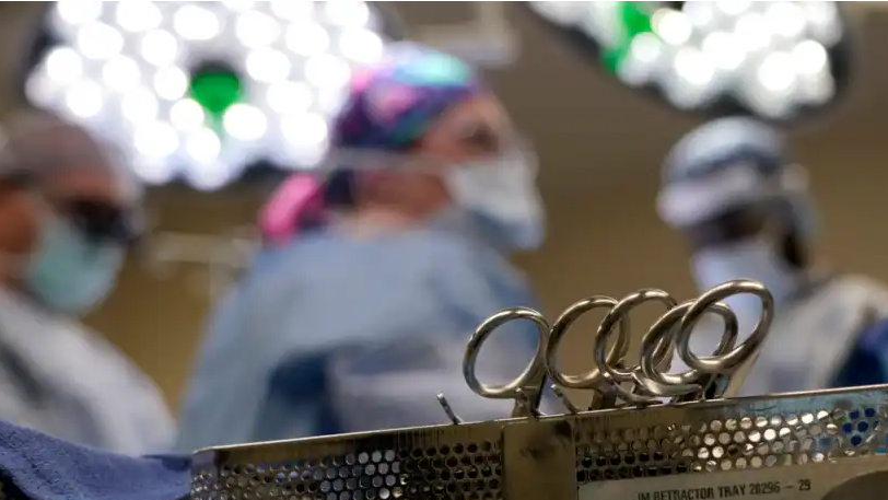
Is the surgical mask at pixel 747,268 small enough across to fit a 0.2 feet opening? (Y/N)
N
How far is the white surgical cap at pixel 731,173 from me, looking through this camera in feet? Number only.
7.7
Longest visible extent of the colorful floral surgical cap at pixel 373,125 in feet? Number only.
1.0
Need depth of the colorful floral surgical cap at pixel 373,125 from the camera. Use feet. Number only.
6.6
Depth of the surgical mask at pixel 747,268 from the viewer in feet? Number only.
7.5
From the colorful floral surgical cap at pixel 373,125, how far is the surgical mask at pixel 747,268 in feet? Number only.
1.9
